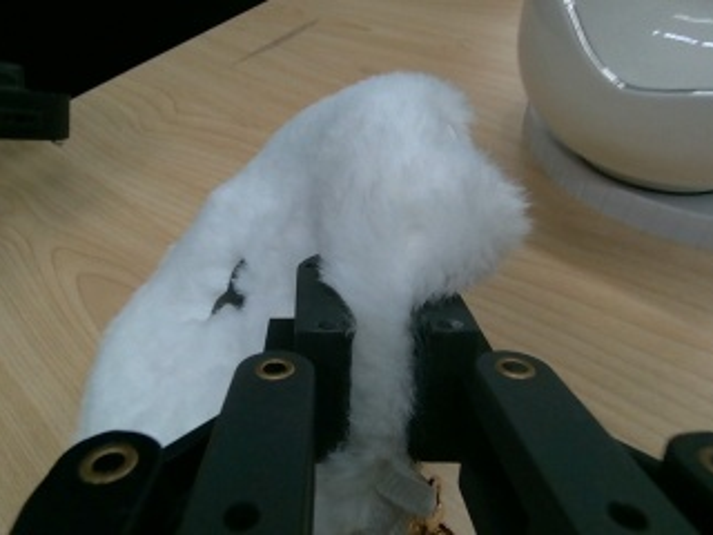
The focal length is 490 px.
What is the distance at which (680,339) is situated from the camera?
0.175 metres

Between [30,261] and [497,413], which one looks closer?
[497,413]

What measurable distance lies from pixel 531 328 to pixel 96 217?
217 mm

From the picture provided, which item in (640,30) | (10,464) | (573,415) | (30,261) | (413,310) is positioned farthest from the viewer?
(30,261)

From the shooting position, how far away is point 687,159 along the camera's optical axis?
16.9 centimetres

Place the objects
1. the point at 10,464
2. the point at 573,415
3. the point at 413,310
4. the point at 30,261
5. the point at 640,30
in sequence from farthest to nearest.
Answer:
the point at 30,261 → the point at 640,30 → the point at 10,464 → the point at 413,310 → the point at 573,415

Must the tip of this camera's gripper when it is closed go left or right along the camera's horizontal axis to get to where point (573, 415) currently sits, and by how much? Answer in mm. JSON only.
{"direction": "right", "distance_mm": 26}

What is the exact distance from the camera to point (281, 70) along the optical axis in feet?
1.122

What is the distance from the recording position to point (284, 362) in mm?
73

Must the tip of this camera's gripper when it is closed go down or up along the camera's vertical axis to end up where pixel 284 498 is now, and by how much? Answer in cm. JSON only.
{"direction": "down", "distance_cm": 1.7}

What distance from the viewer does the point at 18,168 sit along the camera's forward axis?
28.6 cm

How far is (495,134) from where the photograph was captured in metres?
0.267

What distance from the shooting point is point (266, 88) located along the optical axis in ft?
1.068

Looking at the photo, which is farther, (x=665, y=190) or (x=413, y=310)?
(x=665, y=190)

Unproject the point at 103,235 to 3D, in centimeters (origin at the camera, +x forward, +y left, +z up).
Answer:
(23.7, 12.8, 1.6)

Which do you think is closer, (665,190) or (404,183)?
(404,183)

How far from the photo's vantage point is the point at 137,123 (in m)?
0.309

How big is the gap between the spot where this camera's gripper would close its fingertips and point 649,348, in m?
0.119

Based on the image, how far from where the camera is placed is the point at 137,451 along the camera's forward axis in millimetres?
55

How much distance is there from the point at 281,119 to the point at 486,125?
0.399ft

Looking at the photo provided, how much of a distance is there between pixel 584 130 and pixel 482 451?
150 mm

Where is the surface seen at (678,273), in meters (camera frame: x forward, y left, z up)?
(0.195, -0.125, -0.002)

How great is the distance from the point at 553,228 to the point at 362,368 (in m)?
0.162

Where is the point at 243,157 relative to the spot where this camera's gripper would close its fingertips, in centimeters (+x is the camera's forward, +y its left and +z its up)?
(16.0, 6.6, 6.9)

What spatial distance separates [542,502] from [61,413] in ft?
0.587

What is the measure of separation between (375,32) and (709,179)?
266 mm

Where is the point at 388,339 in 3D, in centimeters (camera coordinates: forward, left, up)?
(8.3, -0.5, -1.2)
